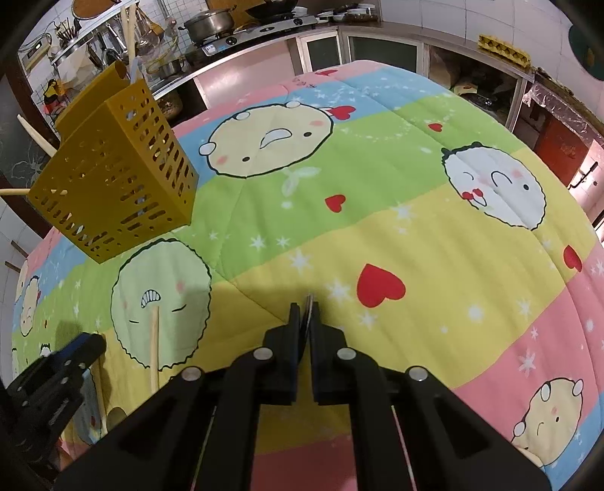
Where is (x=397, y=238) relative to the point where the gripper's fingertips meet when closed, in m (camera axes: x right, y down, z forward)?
(0.056, -0.042, 0.004)

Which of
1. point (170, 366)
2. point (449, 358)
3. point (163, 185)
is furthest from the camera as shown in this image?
point (163, 185)

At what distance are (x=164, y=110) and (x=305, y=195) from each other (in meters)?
1.065

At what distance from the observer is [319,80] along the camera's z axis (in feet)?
0.914

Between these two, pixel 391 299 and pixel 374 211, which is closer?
pixel 391 299

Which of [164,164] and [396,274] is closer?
[396,274]

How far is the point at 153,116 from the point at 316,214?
16.7 cm

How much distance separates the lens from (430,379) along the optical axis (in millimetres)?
61

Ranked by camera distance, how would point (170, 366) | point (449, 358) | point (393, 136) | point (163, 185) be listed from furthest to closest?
point (393, 136) → point (163, 185) → point (170, 366) → point (449, 358)

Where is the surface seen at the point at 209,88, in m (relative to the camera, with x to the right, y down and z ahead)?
(-0.430, -0.734, 0.823)

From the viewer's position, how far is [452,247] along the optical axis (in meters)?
0.122

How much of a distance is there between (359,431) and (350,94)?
31.1cm

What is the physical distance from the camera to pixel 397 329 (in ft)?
0.361

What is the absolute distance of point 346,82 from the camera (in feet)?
0.855

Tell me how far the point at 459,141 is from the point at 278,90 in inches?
9.95

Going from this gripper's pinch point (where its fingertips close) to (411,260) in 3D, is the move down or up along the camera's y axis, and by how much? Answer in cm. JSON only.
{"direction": "up", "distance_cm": 2.9}

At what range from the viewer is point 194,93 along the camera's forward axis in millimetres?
806

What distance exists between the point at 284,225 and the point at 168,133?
150 millimetres

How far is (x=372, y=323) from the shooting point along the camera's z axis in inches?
4.52

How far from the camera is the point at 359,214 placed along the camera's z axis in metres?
0.147

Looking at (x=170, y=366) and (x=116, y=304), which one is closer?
(x=170, y=366)

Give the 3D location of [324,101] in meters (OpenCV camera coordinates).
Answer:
(0.026, -0.175, 0.238)

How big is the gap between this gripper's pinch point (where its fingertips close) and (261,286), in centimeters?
3.2

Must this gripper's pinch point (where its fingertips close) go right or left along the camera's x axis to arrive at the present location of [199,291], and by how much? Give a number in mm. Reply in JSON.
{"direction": "left", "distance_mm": 73}

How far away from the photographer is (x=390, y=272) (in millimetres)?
124

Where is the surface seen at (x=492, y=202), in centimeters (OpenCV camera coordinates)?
(13.9, -3.3, 12.7)

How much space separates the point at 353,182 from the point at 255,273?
9.4 cm
